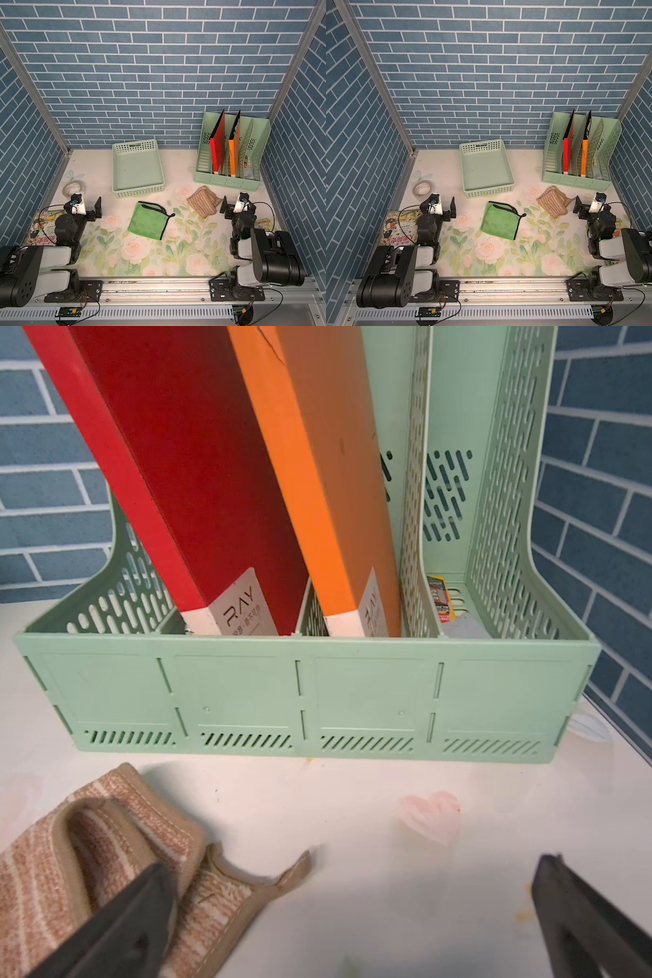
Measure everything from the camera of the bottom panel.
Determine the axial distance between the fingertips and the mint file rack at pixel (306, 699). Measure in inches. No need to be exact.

5 inches.

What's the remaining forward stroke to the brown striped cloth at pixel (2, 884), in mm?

44 millimetres.

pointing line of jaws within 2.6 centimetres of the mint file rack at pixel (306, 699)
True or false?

False.

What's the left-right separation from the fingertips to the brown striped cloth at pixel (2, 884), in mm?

157 millimetres to the left.

